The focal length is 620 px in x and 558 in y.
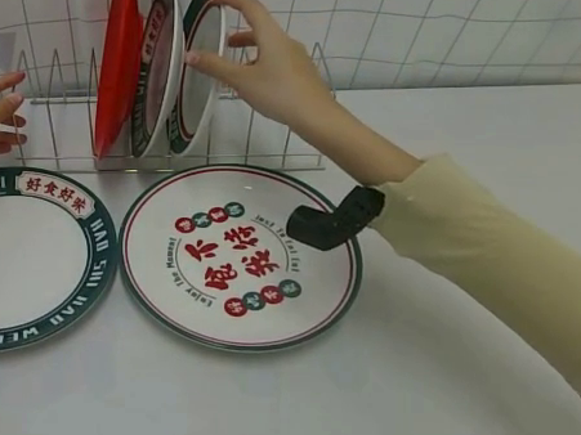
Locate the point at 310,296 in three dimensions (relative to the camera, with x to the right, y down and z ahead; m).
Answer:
(0.013, 0.070, 0.536)

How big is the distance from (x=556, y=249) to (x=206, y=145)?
1.023 ft

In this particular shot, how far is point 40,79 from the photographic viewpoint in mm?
584

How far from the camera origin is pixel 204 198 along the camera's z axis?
0.577 m

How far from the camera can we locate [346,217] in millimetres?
431

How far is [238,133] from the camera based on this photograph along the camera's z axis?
0.646 metres

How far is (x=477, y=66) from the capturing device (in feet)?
2.438

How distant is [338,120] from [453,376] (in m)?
0.233

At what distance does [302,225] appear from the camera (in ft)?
1.447

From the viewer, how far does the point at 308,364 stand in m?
0.507

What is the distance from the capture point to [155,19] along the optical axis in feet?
1.934

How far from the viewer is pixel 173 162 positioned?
0.594 metres

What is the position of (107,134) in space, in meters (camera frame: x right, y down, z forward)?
(-0.159, -0.081, 0.530)

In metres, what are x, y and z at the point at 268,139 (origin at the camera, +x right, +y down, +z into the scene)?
(-0.021, -0.085, 0.621)

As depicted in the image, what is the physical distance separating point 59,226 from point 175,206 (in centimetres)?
10.8
